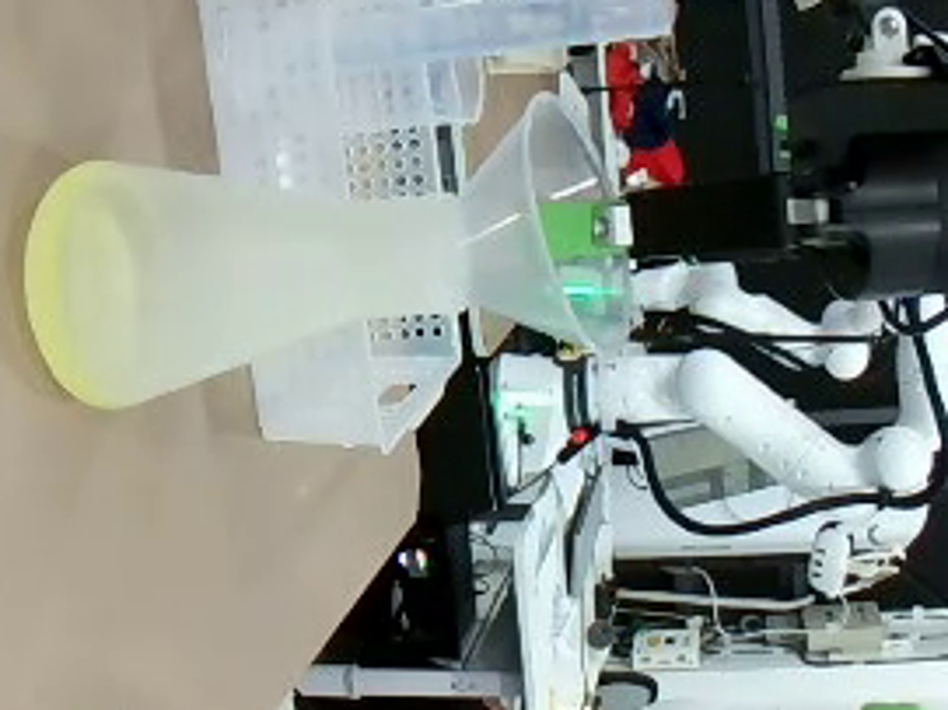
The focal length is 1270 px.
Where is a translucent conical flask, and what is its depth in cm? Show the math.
Pixel: (169, 281)
Opposite edges: (25, 292), (594, 219)
Size in pixels = √((594 − 25)² + (292 − 219)²) = 574 px
Physical size ≈ 22.4 cm
Depth = focal length × physical size / size in pixels = 1270 × 22.4 / 574 = 49.6 cm
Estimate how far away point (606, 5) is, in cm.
66.5
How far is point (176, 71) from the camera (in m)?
0.61
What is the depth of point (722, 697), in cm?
489.8
